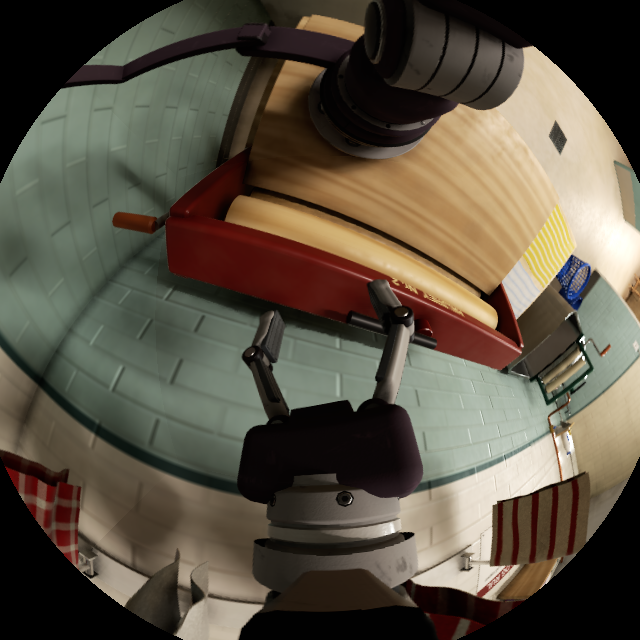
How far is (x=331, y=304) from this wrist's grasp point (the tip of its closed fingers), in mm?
121

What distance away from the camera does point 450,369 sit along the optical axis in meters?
0.663

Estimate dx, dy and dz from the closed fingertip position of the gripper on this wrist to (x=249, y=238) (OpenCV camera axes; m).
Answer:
(-0.074, -0.079, 0.063)

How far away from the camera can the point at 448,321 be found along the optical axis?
0.259 metres

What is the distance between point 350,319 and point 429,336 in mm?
119

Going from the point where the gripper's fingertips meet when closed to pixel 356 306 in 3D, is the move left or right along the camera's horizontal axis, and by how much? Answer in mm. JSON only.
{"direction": "right", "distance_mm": 41}

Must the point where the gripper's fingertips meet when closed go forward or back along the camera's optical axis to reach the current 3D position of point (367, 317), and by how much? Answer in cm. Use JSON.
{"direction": "forward", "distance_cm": 9.5}

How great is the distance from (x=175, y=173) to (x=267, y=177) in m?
0.568

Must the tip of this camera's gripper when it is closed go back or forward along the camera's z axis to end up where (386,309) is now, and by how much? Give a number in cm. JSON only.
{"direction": "back", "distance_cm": 2.8}

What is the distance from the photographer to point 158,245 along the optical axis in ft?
1.789

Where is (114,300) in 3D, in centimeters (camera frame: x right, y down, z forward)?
(-54.1, -5.1, 36.0)

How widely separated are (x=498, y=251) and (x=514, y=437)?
0.848 m

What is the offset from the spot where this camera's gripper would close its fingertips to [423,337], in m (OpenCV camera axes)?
(0.128, 0.025, 0.113)

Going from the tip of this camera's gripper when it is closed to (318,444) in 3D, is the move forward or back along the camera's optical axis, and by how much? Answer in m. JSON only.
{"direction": "back", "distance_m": 0.079}

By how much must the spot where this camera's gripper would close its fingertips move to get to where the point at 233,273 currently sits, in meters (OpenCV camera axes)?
(-0.101, -0.050, 0.091)

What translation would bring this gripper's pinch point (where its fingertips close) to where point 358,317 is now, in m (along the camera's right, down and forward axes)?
(0.038, 0.001, 0.091)

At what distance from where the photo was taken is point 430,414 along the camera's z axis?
496mm

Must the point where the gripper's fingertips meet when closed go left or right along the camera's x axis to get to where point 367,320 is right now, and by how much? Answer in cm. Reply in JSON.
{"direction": "right", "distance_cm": 4.9}

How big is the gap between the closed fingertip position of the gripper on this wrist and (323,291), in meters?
0.110

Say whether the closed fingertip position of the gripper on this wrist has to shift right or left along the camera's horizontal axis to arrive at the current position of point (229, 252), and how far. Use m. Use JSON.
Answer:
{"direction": "left", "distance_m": 0.099}
